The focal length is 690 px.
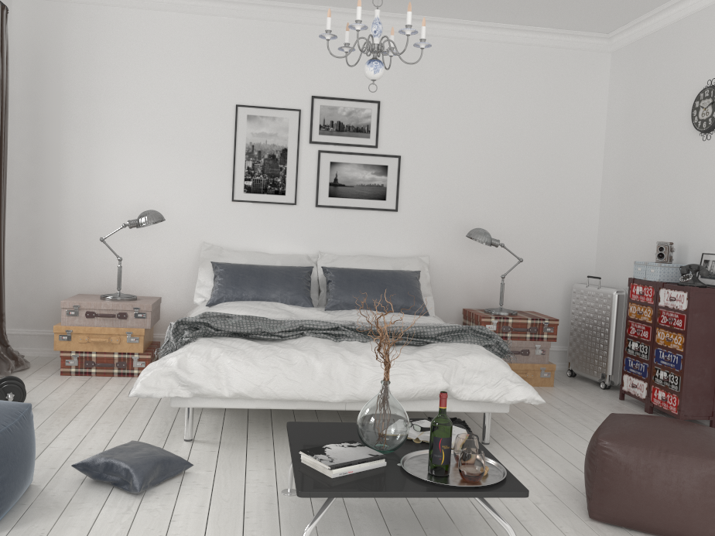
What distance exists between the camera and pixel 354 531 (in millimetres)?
2718

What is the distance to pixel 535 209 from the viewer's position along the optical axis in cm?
619

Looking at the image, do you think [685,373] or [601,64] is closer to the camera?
[685,373]

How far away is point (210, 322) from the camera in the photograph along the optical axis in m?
3.94

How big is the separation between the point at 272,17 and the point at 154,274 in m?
2.38

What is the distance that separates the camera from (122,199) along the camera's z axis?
18.6 ft

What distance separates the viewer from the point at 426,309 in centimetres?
538

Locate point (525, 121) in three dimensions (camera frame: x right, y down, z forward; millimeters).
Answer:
(1497, -1302, 6128)

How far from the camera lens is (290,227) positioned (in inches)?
232

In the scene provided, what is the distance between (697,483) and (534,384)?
282 centimetres

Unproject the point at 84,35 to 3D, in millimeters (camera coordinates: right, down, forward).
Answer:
(-2214, -1891, 5539)

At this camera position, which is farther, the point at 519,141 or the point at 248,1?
the point at 519,141

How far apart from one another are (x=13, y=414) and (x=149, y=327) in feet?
7.61

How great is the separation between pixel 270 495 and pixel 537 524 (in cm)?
115

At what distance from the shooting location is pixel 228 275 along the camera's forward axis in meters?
5.27

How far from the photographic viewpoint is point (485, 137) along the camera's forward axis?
20.0 ft

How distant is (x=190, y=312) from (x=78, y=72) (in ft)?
7.07

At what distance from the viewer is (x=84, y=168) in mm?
5608

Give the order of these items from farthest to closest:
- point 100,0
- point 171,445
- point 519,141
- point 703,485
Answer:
point 519,141 → point 100,0 → point 171,445 → point 703,485

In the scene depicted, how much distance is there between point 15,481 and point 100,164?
352cm

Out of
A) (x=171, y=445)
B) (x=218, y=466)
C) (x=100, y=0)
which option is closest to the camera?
(x=218, y=466)

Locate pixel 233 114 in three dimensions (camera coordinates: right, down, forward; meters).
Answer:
(-1.04, -1.29, 5.75)

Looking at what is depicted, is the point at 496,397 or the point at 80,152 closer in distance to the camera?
the point at 496,397
